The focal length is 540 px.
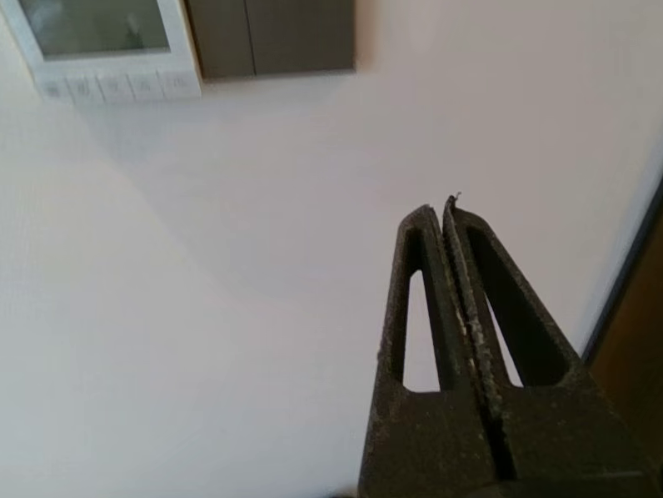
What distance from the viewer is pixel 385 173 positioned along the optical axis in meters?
0.367

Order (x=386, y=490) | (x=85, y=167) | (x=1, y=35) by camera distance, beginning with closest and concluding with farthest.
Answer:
(x=386, y=490) → (x=1, y=35) → (x=85, y=167)

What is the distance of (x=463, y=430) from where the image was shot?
0.076 m

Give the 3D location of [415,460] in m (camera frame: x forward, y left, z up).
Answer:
(0.072, -0.011, -0.029)

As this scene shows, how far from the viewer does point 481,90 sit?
0.331 metres

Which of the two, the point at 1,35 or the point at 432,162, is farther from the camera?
the point at 432,162

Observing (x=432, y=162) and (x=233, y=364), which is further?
(x=233, y=364)

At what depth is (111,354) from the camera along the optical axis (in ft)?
1.500

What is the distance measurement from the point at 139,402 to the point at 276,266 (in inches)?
8.08

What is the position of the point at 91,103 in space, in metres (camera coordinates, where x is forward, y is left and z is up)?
(0.322, 0.140, 0.085)

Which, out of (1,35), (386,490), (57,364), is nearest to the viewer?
(386,490)

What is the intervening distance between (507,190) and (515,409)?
1.083 feet

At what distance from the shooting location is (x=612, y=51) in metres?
0.320

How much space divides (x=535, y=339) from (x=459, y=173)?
291mm

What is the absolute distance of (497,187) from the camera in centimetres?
38.2

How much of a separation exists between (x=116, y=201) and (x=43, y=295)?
0.352 ft

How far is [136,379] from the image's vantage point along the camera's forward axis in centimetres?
48.1

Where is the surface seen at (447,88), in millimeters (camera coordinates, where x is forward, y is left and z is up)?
(328, -73, 99)

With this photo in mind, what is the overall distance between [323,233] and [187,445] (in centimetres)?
29.8

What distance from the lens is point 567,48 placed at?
12.50 inches

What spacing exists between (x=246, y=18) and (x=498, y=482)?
27.1 cm

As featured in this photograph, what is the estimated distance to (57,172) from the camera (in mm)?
349

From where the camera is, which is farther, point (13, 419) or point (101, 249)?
point (13, 419)
